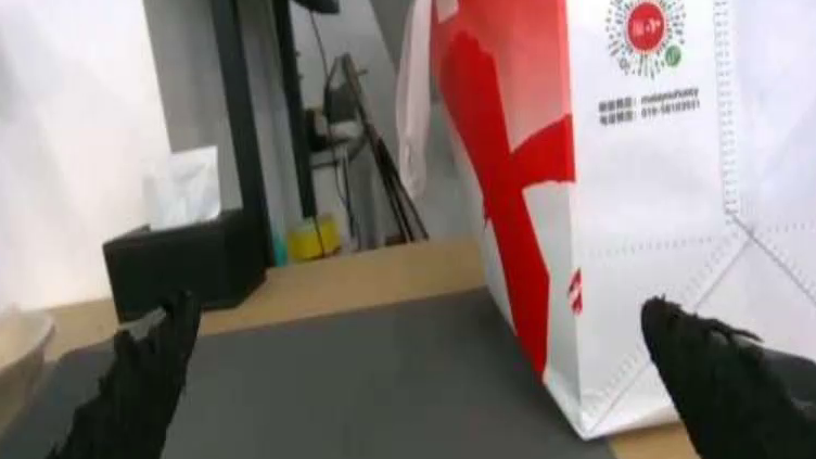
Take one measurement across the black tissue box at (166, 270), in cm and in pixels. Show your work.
Actual size ≈ 22.8 cm
Edge pixels: (110, 281), (262, 252)
Size in the image = √((262 − 110)² + (281 − 252)²) = 155 px
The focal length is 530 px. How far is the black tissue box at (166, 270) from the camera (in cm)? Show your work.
Distance = focal length × actual size / size in the image = 530 × 22.8 / 155 = 78.0 cm
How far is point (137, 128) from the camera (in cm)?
91.0
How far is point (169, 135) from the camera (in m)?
0.921
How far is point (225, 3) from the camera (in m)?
0.946
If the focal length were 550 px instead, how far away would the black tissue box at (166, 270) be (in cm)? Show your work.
Distance = focal length × actual size / size in the image = 550 × 22.8 / 155 = 80.9 cm
